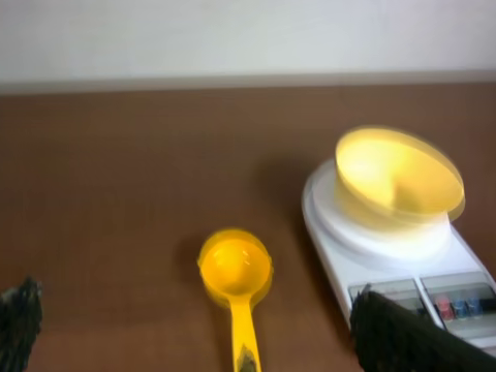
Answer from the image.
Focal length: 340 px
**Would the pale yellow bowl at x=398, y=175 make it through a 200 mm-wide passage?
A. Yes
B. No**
A. Yes

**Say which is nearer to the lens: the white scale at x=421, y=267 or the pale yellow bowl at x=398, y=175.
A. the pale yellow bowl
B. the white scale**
B. the white scale

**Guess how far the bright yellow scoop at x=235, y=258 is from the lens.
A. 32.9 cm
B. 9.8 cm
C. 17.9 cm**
A. 32.9 cm

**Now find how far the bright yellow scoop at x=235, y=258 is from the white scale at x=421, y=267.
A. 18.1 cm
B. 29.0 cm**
A. 18.1 cm

